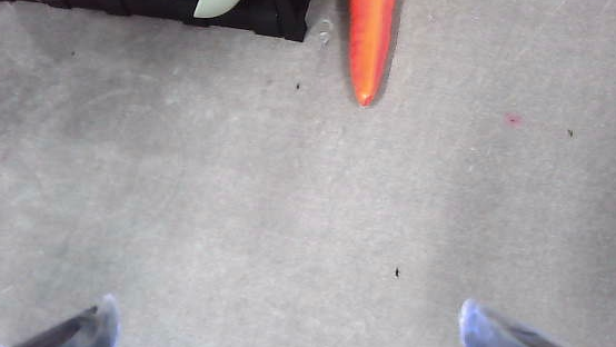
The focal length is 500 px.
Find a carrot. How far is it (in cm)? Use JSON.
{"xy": [370, 20], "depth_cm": 36.6}
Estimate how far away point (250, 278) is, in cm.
35.4
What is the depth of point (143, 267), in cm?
37.4
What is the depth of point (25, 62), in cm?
45.8
